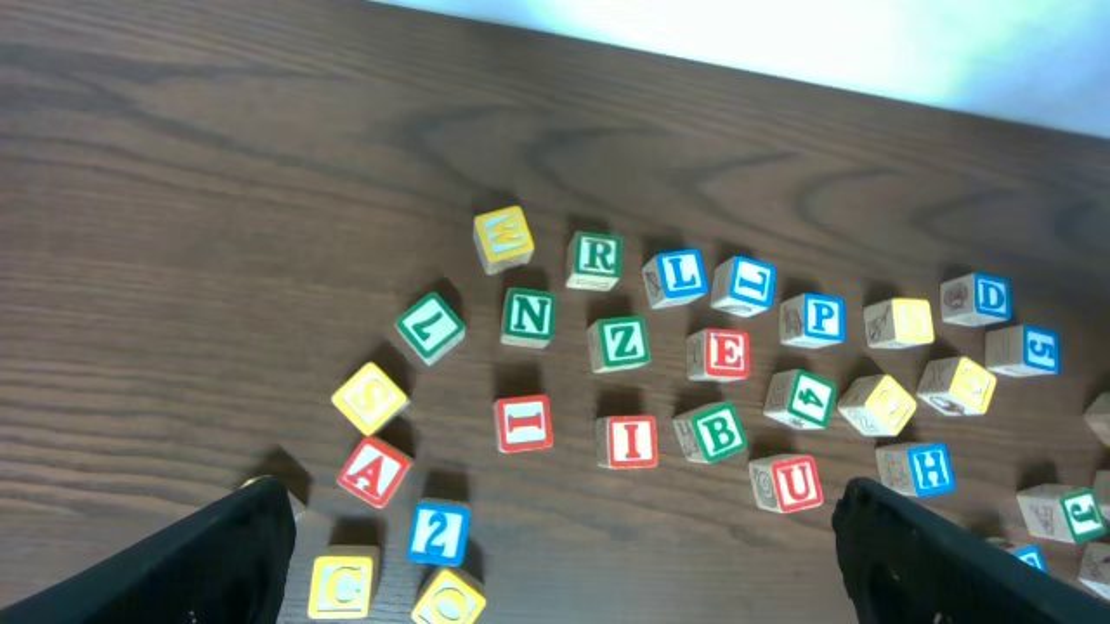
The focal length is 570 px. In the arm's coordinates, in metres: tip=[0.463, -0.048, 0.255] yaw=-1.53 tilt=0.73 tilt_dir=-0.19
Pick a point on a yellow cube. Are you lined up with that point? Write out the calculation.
Yellow cube: at (368, 399)
Going straight down, the gripper lands at: (472, 470)
Error right in the image: about -0.061 m
Error up in the image: about 0.037 m
Image right, in the arm's axes = (cos(yaw), sin(yaw)) = (cos(-1.53), sin(-1.53)) = (0.041, -0.999)
Image up, in the arm's axes = (-sin(yaw), cos(yaw)) = (0.999, 0.041)
Move = error right * image right + error up * image up = -0.061 * (0.041, -0.999) + 0.037 * (0.999, 0.041) = (0.034, 0.062) m
Goal = tip + move = (0.463, -0.048) + (0.034, 0.062) = (0.497, 0.014) m
Distance to move = sqrt(0.034^2 + 0.062^2) = 0.071 m
Lined up (within 0.02 m)? 0.071 >= 0.02, so no
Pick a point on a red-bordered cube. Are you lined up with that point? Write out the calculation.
Red-bordered cube: at (375, 468)
Going straight down, the gripper lands at: (472, 470)
Error right in the image: about -0.054 m
Error up in the image: about 0.001 m
Image right, in the arm's axes = (cos(yaw), sin(yaw)) = (cos(-1.53), sin(-1.53)) = (0.041, -0.999)
Image up, in the arm's axes = (-sin(yaw), cos(yaw)) = (0.999, 0.041)
Move = error right * image right + error up * image up = -0.054 * (0.041, -0.999) + 0.001 * (0.999, 0.041) = (-0.001, 0.054) m
Goal = tip + move = (0.463, -0.048) + (-0.001, 0.054) = (0.462, 0.006) m
Distance to move = sqrt((-0.001)^2 + 0.054^2) = 0.054 m
Lined up (within 0.02 m)? 0.054 >= 0.02, so no
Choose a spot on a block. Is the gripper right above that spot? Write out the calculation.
Block: at (977, 295)
Going straight down, the gripper lands at: (472, 470)
Error right in the image: about 0.350 m
Error up in the image: about 0.120 m
Image right, in the arm's axes = (cos(yaw), sin(yaw)) = (cos(-1.53), sin(-1.53)) = (0.041, -0.999)
Image up, in the arm's axes = (-sin(yaw), cos(yaw)) = (0.999, 0.041)
Move = error right * image right + error up * image up = 0.350 * (0.041, -0.999) + 0.120 * (0.999, 0.041) = (0.134, -0.345) m
Goal = tip + move = (0.463, -0.048) + (0.134, -0.345) = (0.597, -0.393) m
Distance to move = sqrt(0.134^2 + (-0.345)^2) = 0.370 m
Lined up (within 0.02 m)? 0.370 >= 0.02, so no
